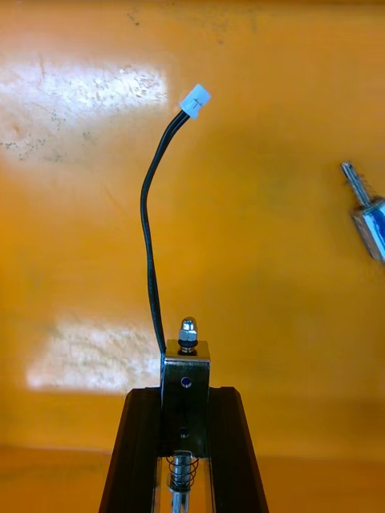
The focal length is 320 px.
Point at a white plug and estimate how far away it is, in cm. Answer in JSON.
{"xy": [195, 101], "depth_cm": 14.8}
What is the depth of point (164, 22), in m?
0.139
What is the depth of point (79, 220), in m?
0.168
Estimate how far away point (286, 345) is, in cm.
19.1
